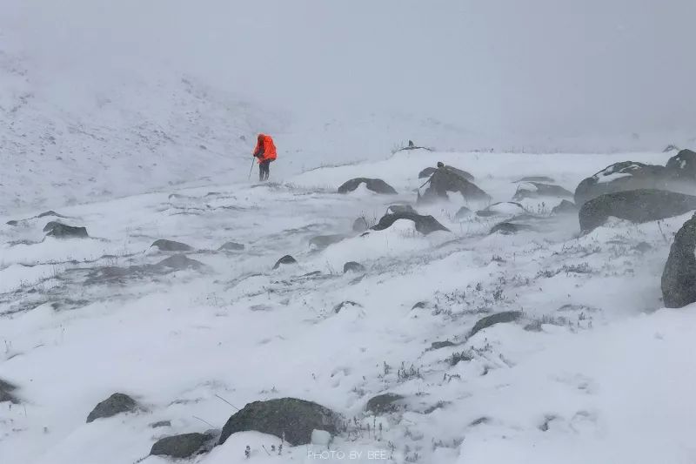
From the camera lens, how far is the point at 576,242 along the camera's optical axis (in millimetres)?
9680

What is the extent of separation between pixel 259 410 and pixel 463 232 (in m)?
9.21

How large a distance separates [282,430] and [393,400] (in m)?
1.08

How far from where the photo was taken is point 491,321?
647 cm

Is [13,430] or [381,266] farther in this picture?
[381,266]

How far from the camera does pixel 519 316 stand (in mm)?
6555

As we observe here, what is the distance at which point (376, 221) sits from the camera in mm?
15555

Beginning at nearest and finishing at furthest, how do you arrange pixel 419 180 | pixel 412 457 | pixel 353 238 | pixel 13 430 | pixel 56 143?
1. pixel 412 457
2. pixel 13 430
3. pixel 353 238
4. pixel 419 180
5. pixel 56 143

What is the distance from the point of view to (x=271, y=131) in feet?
131

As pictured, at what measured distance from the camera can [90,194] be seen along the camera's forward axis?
2659cm

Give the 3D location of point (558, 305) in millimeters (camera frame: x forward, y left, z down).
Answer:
(6891, -2450, 852)

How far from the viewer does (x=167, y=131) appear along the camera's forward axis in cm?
3488

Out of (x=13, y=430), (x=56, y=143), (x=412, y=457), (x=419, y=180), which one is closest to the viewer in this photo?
(x=412, y=457)

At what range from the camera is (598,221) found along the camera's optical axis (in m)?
10.4

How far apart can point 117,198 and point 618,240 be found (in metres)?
20.3

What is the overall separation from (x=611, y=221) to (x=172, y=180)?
78.9 feet

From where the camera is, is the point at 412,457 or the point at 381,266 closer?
the point at 412,457

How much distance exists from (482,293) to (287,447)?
4.03 meters

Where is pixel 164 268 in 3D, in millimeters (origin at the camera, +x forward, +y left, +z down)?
(12320, 3819, 762)

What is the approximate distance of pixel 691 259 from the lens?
5789 mm

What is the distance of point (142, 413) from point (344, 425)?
243cm

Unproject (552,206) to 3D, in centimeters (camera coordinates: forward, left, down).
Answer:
(1569, -542, -67)

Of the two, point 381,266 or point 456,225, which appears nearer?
point 381,266
